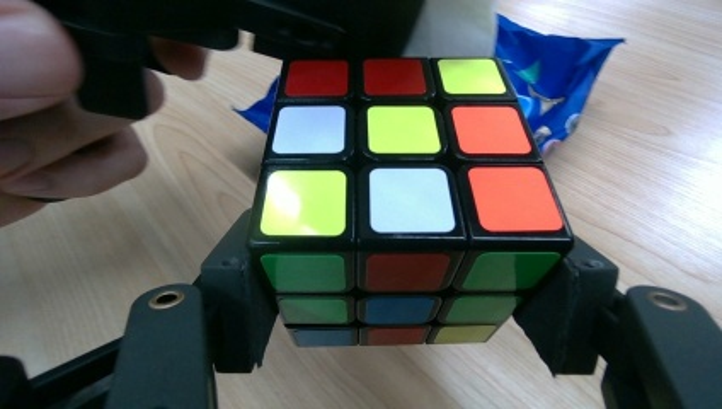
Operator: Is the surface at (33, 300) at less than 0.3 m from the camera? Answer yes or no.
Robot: Yes.
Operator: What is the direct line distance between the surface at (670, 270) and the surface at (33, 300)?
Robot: 29.9 cm.
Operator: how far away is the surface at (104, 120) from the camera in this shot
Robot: 12.0 cm.
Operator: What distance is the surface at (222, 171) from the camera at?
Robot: 22.4 cm.
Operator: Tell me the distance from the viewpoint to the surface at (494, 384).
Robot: 14.3 cm.
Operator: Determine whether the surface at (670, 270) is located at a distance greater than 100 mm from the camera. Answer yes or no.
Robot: Yes.
